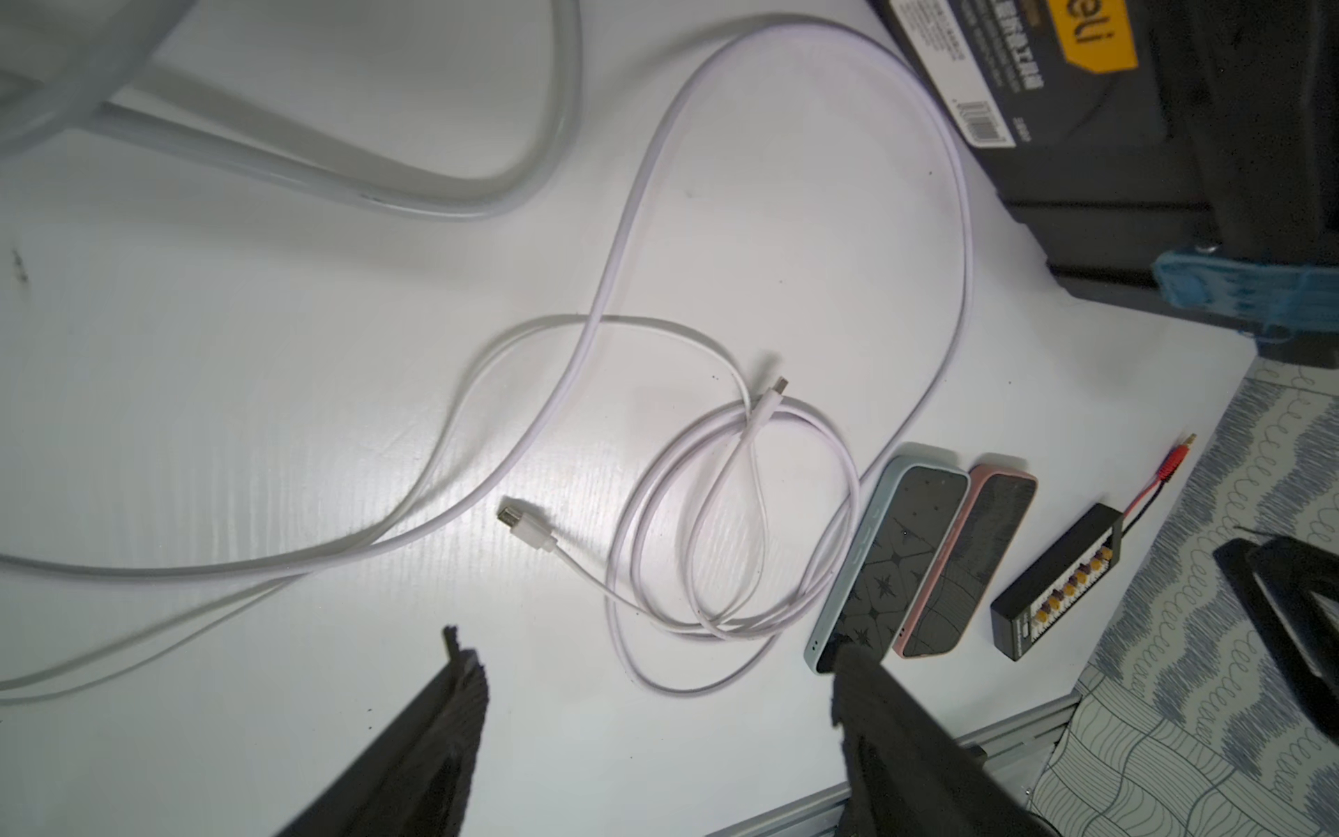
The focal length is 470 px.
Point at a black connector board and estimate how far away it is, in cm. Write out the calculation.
Location: (1081, 556)
Edge pixels: (994, 641), (1123, 517)
Span in pixels = √((1123 − 994)² + (641 − 517)²) = 179 px
Real span ≈ 14.5 cm
Depth = focal length × real span / span in pixels = 470 × 14.5 / 179 = 38.1 cm
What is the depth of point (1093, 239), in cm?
22.1
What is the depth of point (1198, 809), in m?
0.490
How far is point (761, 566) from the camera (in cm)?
25.3
